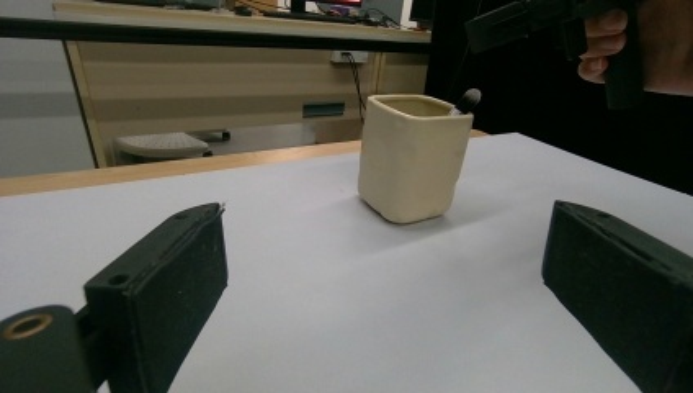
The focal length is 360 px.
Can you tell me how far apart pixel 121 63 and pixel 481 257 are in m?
1.310

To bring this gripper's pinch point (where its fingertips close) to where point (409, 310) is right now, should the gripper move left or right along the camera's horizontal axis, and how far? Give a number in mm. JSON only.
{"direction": "right", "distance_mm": 34}

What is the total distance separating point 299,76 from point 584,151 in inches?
41.95

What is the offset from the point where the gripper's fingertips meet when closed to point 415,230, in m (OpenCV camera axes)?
(0.056, 0.025, 0.228)

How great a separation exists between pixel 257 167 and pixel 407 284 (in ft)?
0.810

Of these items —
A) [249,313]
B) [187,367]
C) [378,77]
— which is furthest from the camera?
[378,77]

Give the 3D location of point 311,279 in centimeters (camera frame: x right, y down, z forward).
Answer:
(-2.7, 6.2, 26.5)

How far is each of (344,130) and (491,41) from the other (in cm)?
148.7

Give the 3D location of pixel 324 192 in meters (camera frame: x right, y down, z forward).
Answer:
(-0.025, -0.005, 0.392)

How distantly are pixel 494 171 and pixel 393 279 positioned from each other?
11.75 inches

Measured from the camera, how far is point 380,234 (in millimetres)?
328

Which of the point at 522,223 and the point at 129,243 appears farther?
the point at 522,223

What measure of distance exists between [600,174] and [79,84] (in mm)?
1413

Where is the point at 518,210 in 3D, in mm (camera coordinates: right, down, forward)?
(193, 15, 397)

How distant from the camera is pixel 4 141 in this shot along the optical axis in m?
1.077

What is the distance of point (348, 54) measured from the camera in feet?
4.986

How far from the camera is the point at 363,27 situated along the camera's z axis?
1.346 metres

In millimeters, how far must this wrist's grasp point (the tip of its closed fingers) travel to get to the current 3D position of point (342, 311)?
145

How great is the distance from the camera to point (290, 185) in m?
0.398

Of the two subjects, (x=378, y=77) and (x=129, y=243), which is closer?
(x=129, y=243)

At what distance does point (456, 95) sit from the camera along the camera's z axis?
1.395m

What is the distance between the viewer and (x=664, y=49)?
0.898 feet

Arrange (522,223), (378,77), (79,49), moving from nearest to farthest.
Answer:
(522,223)
(79,49)
(378,77)

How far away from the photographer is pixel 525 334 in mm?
237

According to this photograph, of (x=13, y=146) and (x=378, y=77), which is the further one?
(x=378, y=77)

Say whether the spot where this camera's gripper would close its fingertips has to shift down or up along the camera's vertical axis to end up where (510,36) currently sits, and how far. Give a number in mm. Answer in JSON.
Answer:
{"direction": "up", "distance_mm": 125}

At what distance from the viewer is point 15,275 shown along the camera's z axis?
9.41 inches
